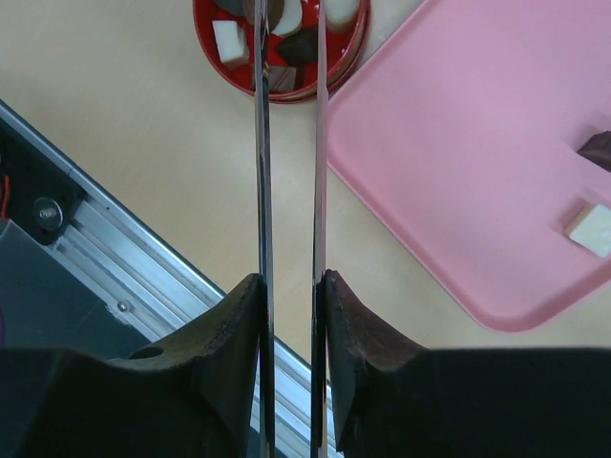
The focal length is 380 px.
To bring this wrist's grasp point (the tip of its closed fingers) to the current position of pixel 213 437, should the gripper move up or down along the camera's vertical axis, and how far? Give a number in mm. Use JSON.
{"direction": "down", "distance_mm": 18}

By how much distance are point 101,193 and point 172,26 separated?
0.151m

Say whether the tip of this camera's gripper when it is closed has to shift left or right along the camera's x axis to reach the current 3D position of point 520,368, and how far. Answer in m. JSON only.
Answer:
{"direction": "right", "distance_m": 0.024}

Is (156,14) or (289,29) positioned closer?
(289,29)

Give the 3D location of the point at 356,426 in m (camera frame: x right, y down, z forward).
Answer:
(0.008, 0.032, 0.061)

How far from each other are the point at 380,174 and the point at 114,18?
0.234 meters

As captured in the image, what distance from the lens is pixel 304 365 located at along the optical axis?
1.073ft

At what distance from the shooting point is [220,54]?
0.248m

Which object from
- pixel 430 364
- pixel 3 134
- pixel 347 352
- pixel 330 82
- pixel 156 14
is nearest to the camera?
pixel 430 364

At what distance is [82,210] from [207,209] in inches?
4.83

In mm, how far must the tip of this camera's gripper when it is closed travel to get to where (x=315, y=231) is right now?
144

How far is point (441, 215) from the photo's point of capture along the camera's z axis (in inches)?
10.61

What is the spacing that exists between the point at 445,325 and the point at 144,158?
275 mm

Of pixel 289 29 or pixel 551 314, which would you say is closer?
pixel 289 29

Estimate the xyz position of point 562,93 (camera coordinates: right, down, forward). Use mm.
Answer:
(162, -88, 236)

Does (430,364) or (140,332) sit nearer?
(430,364)

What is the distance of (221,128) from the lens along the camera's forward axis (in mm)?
289

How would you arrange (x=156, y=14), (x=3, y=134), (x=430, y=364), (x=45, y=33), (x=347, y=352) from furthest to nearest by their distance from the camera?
1. (x=3, y=134)
2. (x=45, y=33)
3. (x=156, y=14)
4. (x=347, y=352)
5. (x=430, y=364)

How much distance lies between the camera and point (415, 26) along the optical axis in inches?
9.56

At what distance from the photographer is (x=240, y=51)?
24.9cm

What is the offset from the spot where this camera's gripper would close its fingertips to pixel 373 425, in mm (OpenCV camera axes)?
(15, 8, -96)

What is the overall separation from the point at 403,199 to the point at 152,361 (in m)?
0.233

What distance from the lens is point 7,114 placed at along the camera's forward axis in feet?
1.055

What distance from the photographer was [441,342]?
0.967 feet

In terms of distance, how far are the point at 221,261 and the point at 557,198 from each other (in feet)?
0.833

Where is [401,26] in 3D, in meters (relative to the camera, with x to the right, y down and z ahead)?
(0.059, -0.129, 0.235)

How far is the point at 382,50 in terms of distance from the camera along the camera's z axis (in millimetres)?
248
